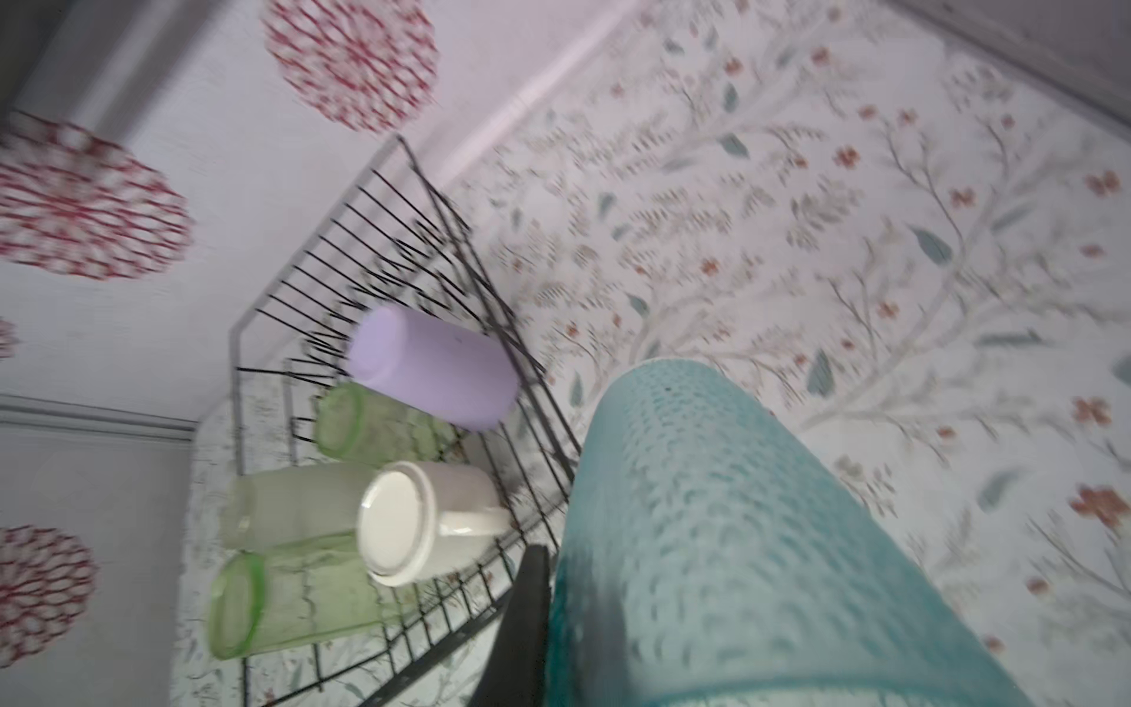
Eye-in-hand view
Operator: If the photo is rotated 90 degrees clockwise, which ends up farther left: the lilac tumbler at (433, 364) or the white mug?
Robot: the white mug
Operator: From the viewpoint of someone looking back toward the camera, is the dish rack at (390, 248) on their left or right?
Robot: right
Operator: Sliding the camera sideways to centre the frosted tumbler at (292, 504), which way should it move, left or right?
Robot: left
